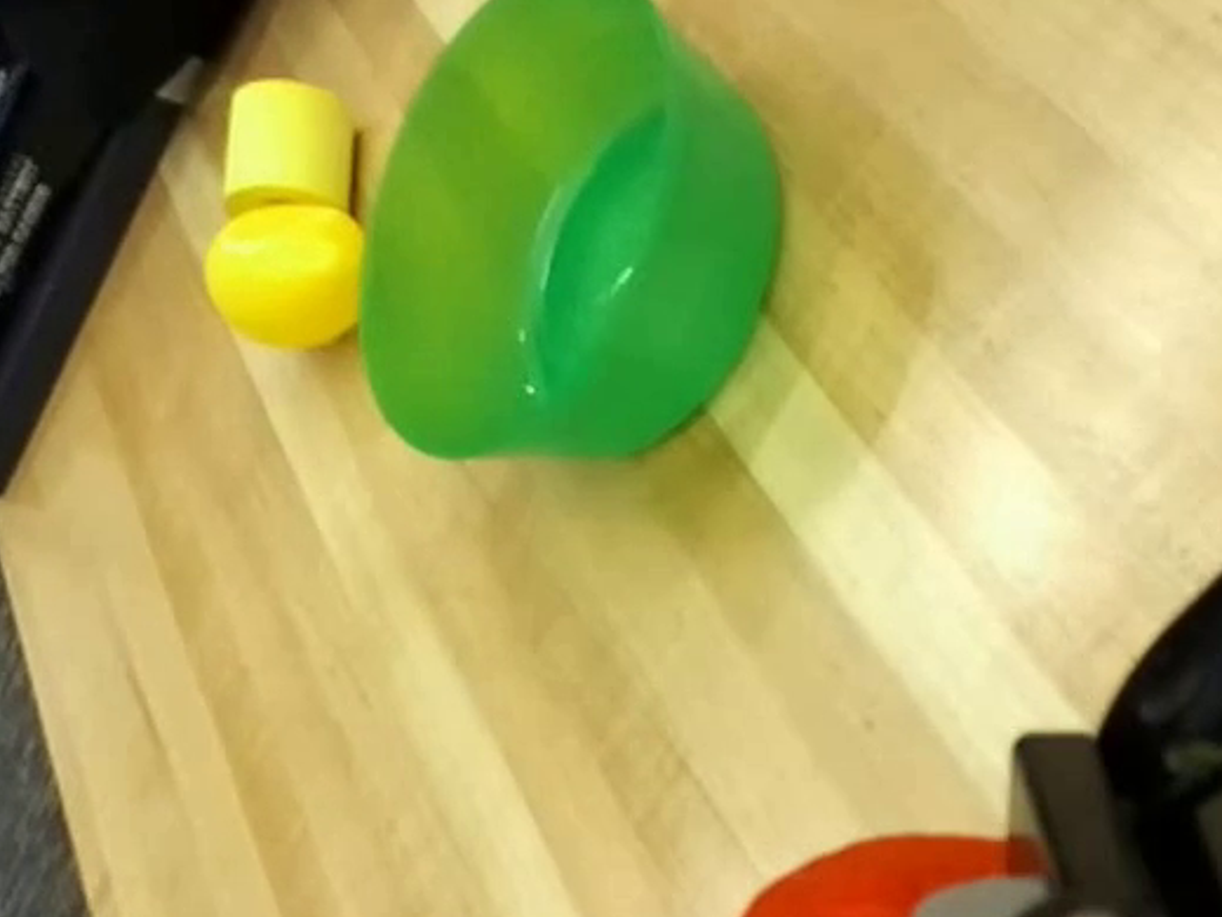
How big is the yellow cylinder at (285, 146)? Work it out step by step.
Actual size ~ 3.7 cm
Endpoints: (229, 146), (353, 146)
Size in pixels = 353 - 229 = 124 px
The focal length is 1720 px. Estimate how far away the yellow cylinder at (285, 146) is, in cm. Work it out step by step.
Depth = focal length * actual size / size in pixels = 1720 * 3.7 / 124 = 51.3 cm
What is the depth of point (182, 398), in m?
0.618
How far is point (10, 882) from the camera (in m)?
3.074
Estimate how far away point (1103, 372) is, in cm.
33.3
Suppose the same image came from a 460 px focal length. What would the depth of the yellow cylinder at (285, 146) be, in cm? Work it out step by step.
Depth = focal length * actual size / size in pixels = 460 * 3.7 / 124 = 13.7 cm
